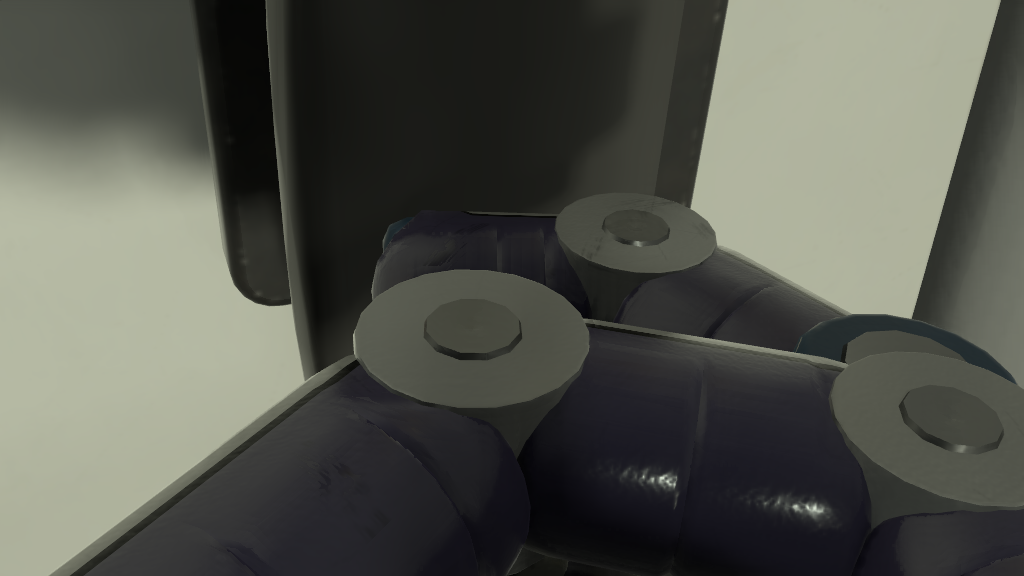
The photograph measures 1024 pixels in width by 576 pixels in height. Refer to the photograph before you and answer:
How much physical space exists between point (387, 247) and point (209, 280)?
0.115m

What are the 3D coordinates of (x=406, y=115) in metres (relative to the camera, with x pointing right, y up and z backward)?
(-0.014, 0.024, -0.130)

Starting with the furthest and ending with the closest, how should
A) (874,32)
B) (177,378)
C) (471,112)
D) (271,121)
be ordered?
(874,32) → (177,378) → (271,121) → (471,112)

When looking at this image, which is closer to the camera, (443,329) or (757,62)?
(443,329)

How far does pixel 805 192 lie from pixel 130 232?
0.589 ft

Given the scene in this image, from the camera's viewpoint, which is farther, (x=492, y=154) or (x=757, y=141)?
(x=757, y=141)

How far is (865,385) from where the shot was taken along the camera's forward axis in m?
0.068

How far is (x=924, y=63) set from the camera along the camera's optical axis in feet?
0.856

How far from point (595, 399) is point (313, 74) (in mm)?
70

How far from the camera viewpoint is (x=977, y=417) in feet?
0.213

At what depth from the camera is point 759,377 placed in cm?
6.7

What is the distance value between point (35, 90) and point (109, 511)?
11.1 centimetres

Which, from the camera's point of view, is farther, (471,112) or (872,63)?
(872,63)

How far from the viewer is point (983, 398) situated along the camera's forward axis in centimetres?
6.7

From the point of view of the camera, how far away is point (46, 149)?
0.183 metres

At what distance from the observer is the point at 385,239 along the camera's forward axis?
0.375 feet

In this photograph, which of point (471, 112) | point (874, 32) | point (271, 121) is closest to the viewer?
point (471, 112)

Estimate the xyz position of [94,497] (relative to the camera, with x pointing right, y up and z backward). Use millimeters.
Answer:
(-102, -51, -232)

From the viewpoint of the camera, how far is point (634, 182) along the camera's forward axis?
181mm

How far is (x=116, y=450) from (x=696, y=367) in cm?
19.5

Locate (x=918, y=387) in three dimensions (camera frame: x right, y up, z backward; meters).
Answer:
(0.029, -0.007, -0.068)

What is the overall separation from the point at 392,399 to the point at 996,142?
280 mm

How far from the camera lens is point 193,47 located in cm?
18.3
